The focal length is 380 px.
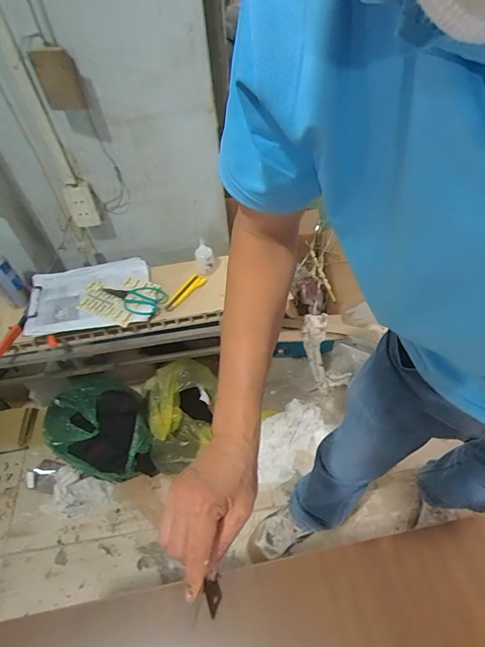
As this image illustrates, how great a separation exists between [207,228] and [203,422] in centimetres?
61.4

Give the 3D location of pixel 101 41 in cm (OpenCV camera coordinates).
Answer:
(-30.2, -60.3, 82.0)

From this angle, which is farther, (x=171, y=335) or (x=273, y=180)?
(x=171, y=335)

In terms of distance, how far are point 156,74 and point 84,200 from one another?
1.151 ft

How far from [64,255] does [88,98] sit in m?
0.419

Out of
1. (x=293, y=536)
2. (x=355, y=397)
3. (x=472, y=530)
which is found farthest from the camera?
(x=293, y=536)

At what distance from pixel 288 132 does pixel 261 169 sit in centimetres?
5.6

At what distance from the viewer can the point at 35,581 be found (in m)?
1.077

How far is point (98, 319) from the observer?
3.112 ft

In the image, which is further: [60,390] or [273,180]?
[60,390]

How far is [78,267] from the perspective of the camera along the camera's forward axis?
1111 mm

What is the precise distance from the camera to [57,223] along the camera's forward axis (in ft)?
3.636

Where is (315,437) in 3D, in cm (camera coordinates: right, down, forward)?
(24.5, 38.3, 128.7)

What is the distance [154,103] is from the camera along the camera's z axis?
0.919 meters

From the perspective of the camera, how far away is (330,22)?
21.3 centimetres

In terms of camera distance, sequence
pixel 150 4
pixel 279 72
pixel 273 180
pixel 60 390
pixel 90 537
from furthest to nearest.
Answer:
pixel 60 390 > pixel 90 537 > pixel 150 4 > pixel 273 180 > pixel 279 72

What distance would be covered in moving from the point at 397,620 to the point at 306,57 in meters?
0.444

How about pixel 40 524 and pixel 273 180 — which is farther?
pixel 40 524

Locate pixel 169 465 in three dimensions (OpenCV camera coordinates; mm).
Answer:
(-225, 434, 1176)

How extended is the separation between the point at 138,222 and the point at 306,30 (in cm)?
95.6

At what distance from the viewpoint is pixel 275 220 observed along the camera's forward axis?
1.422 ft

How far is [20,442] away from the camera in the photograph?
1.289 meters

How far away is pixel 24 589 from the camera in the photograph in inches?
42.00
